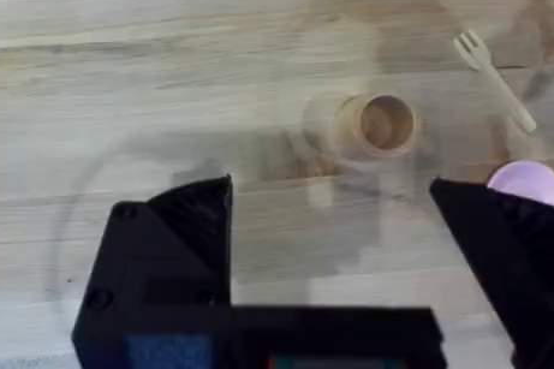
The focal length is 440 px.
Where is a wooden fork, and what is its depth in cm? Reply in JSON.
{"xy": [469, 43], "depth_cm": 41.6}
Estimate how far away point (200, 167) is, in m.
0.399
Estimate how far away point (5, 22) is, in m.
0.398
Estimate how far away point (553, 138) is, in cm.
41.5
